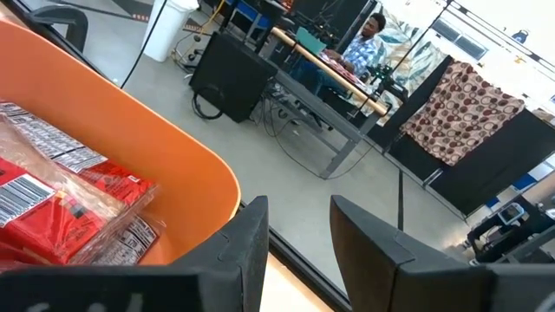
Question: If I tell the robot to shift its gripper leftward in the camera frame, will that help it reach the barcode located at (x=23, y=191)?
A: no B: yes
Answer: B: yes

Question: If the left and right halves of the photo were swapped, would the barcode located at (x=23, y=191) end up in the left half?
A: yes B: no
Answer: B: no

